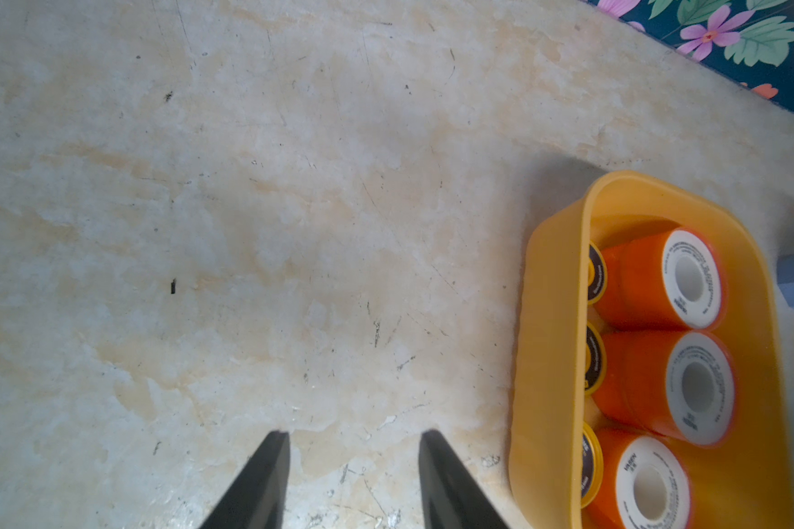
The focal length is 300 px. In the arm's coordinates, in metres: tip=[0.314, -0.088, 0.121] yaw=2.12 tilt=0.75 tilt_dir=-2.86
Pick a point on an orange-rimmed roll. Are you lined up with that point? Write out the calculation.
Orange-rimmed roll: pixel (668, 288)
Where the gripper would land if lowered straight down: (320, 398)
Gap right in the picture ≈ 0.233 m
Gap up in the picture ≈ 0.067 m
Picture right, in the arm's axes = (cos(yaw), sin(yaw)) = (cos(2.12), sin(2.12)) = (-0.522, 0.853)
Picture up, in the arm's axes = (-sin(yaw), cos(yaw)) = (-0.853, -0.522)
Move = gap right × picture right + gap up × picture up = 0.233 × (-0.522, 0.853) + 0.067 × (-0.853, -0.522) = (-0.179, 0.164) m
Goal = tip + move = (0.314, -0.088) + (-0.179, 0.164) = (0.135, 0.076) m
Length of the move = √((-0.179)² + 0.164²) = 0.243 m
Lined up (within 0.02 m)? 0.243 ≥ 0.02, so no
